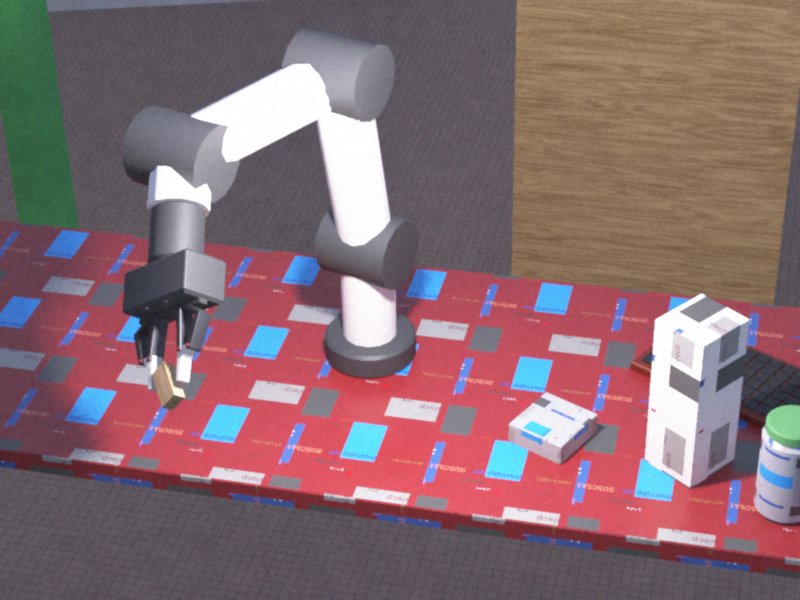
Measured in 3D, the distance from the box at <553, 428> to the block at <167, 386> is 51 cm.
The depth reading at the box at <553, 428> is 213 cm.
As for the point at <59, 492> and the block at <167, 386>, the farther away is the point at <59, 492>.
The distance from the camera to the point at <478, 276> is 246 cm.
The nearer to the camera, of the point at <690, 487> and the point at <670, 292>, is the point at <690, 487>.
